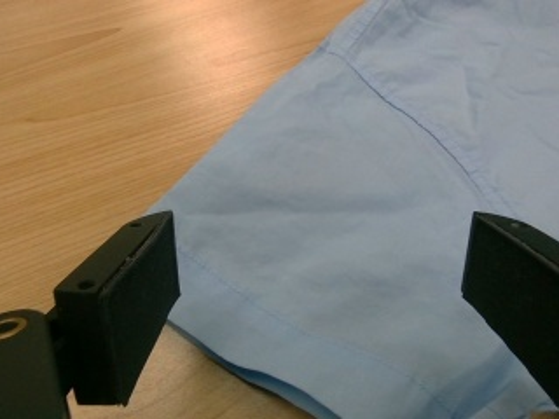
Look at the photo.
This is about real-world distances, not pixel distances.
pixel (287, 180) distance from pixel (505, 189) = 9 cm.
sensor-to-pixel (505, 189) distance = 15 cm.
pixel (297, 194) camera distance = 15 cm.
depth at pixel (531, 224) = 14 cm.
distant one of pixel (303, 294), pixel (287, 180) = Pixel (287, 180).
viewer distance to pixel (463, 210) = 14 cm.
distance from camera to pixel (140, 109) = 18 cm.
